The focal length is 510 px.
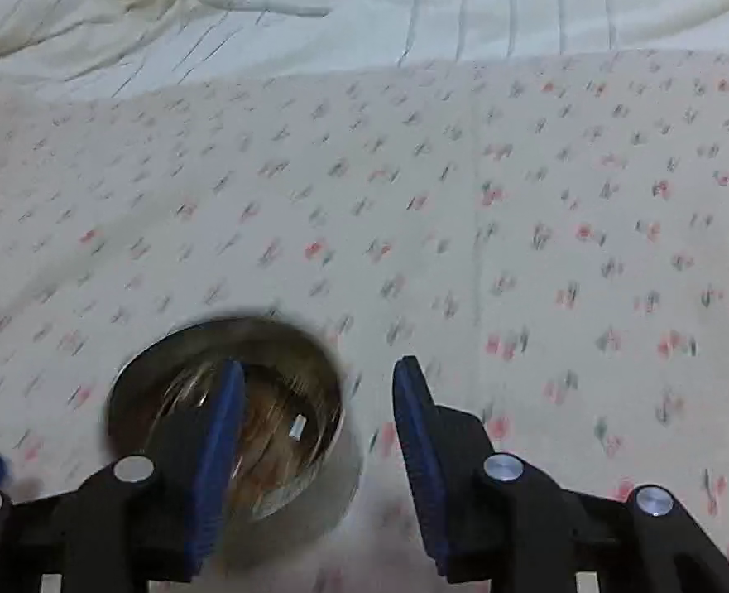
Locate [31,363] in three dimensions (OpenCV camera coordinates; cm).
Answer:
(-19.1, 4.3, 24.9)

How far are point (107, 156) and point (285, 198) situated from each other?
199 mm

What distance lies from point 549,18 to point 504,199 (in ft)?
1.002

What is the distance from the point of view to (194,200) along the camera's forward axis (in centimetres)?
33.3

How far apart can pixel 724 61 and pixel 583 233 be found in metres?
0.279

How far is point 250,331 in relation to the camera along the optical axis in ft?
0.684

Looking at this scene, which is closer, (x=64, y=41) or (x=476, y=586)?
(x=476, y=586)

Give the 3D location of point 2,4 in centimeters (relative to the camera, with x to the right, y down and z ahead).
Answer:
(-51.5, -41.1, 50.0)

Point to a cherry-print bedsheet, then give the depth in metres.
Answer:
(606,208), 0.265 metres

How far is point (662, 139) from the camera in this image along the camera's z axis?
295 millimetres

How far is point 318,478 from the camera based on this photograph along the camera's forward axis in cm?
15.7

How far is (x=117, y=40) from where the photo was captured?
0.611 meters

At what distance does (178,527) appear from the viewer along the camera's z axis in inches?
2.79

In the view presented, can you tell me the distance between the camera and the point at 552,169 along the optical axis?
29.7 centimetres

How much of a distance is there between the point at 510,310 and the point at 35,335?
269mm

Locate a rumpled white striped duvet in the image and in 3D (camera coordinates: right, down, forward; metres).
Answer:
(482, 1), at (0.135, -0.312, 0.471)

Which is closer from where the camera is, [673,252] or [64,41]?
[673,252]

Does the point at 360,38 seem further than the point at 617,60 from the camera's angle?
Yes

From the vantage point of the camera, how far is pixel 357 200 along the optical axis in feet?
1.030
